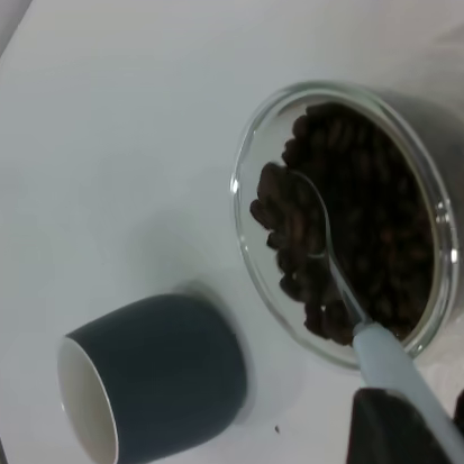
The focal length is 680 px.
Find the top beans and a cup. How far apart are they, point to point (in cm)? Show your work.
Top beans: at (376, 235), depth: about 19.8 cm
Cup: at (152, 381), depth: about 35.6 cm
Offset in the image plane: about 9.8 cm
Depth offset = 35.6 - 19.8 = 15.8 cm
Total distance = sqrt(offset in the image plane^2 + depth offset^2) = sqrt(9.8^2 + 15.8^2) = 18.6 cm
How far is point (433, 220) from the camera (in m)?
0.169
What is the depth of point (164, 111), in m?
0.395
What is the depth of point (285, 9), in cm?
29.6
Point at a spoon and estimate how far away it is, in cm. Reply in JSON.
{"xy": [331, 269], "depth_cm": 21.4}
